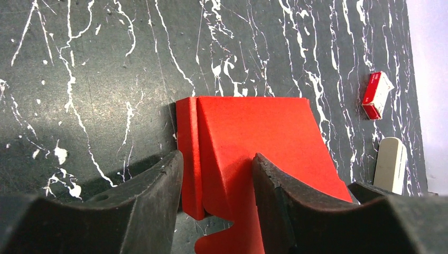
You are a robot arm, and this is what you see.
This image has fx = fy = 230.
Which side would I find the box at 380,85 on relative to my fingers, left or right? Answer in a sentence. Pretty sure it's right.
How far in front of the end effector tip, along its axis, is the box at 380,85? A rough figure will do. Tell me briefly. 19 cm.
